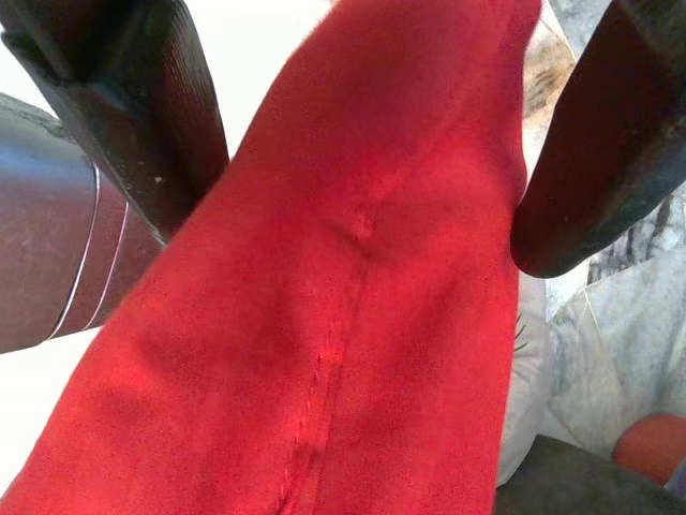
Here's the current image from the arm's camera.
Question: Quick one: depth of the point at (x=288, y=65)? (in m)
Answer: 0.074 m.

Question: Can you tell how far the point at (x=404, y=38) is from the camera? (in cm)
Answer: 7.5 cm.

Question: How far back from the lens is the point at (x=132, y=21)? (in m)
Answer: 0.054 m.

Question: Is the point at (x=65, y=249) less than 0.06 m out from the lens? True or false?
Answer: False.

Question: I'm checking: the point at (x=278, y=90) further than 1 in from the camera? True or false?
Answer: True.

